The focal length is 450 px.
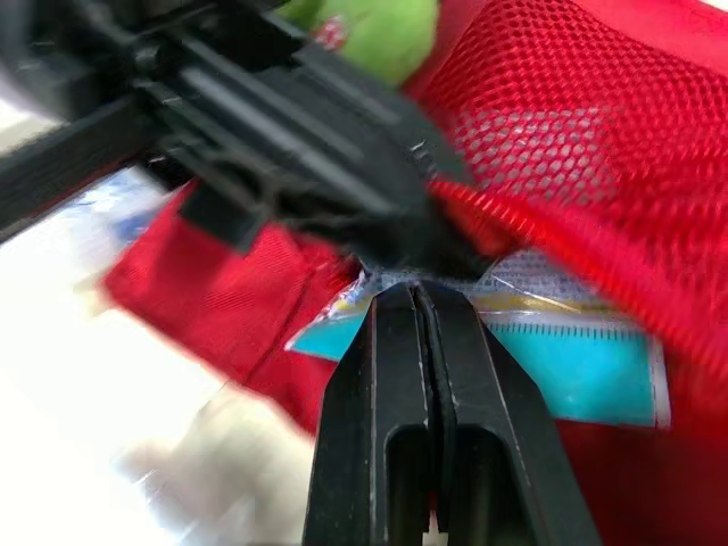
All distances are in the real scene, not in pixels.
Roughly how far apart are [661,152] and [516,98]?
3.9cm

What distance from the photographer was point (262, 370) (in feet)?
0.385

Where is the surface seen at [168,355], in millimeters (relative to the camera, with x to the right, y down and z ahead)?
(-55, 23, 124)

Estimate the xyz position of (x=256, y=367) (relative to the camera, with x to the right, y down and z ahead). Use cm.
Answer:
(-2.9, 2.5, 11.8)

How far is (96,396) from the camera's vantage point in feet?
0.395

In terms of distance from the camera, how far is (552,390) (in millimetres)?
81

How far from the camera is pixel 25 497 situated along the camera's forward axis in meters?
0.108

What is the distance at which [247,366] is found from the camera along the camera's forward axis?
0.390 ft

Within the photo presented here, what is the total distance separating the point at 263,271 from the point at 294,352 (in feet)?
0.093

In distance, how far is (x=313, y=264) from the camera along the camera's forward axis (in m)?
0.126

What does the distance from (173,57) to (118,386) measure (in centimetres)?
8.7

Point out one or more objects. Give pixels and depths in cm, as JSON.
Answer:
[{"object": "teal packet", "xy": [569, 370], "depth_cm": 8.2}]

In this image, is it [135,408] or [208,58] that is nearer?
[208,58]

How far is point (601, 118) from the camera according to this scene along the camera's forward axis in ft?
0.371

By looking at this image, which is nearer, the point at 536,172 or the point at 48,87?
the point at 48,87

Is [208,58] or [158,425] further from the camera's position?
[158,425]

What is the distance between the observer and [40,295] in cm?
14.0

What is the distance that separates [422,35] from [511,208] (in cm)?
6.2
